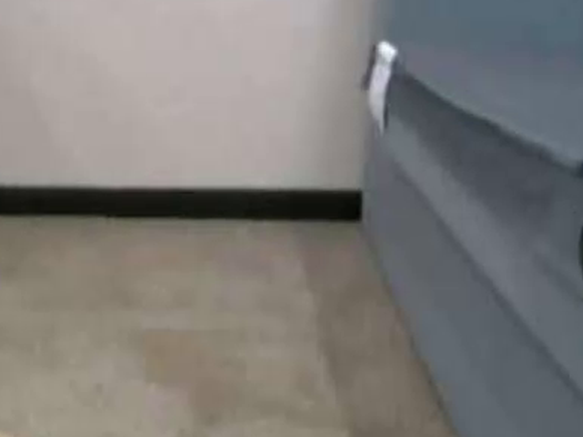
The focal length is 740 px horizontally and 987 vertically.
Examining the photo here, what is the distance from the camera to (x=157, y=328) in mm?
1068

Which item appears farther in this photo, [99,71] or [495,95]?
[99,71]

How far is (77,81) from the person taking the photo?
139.1 cm

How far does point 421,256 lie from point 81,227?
708 millimetres

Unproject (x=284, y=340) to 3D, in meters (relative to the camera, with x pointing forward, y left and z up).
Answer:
(1.072, 0.014, -0.134)

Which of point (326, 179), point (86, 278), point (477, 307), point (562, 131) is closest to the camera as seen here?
point (562, 131)

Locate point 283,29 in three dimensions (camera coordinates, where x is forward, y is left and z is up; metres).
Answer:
(1.423, 0.021, 0.274)

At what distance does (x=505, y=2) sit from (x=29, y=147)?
0.900 meters

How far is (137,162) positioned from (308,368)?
0.590 m

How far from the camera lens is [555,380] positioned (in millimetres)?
591

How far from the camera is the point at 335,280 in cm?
125.7

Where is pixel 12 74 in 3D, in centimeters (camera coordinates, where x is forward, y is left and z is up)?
(137.2, 54.3, 21.0)

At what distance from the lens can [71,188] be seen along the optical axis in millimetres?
1429

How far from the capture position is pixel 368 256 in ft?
4.437

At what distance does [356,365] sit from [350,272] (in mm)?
288

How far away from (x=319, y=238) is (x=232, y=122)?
242mm

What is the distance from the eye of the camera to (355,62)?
145.2cm

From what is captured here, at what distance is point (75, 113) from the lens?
1.402 m

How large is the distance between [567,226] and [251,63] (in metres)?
0.928

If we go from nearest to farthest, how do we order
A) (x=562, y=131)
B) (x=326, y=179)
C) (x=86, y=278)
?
(x=562, y=131) < (x=86, y=278) < (x=326, y=179)

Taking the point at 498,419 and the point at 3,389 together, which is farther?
the point at 3,389

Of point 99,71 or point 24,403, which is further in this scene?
point 99,71

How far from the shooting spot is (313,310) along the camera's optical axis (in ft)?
3.818
